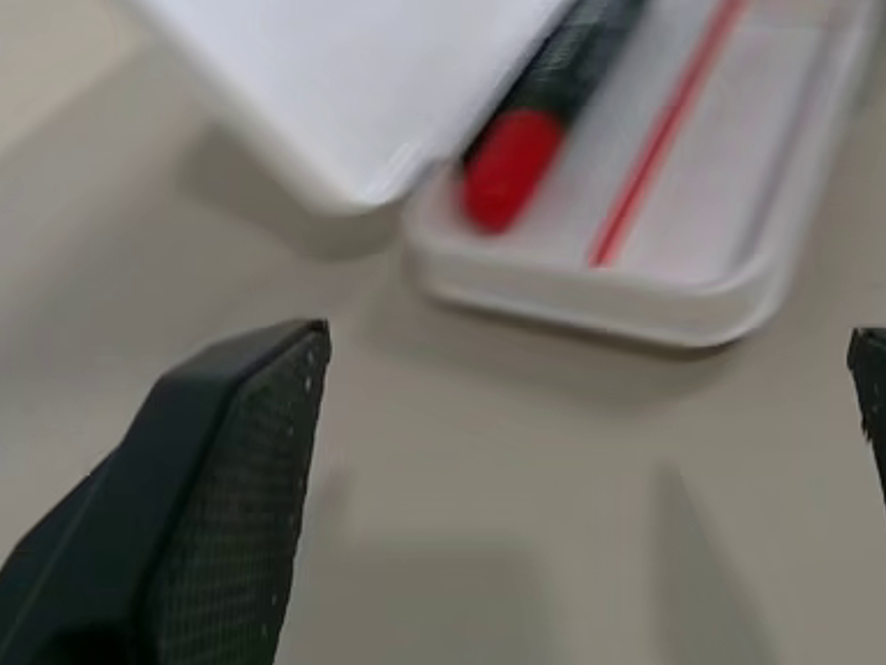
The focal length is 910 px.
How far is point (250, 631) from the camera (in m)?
0.076
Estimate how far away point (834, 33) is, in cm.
26.1
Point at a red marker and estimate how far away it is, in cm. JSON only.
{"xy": [511, 158], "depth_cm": 23.0}
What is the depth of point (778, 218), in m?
0.203
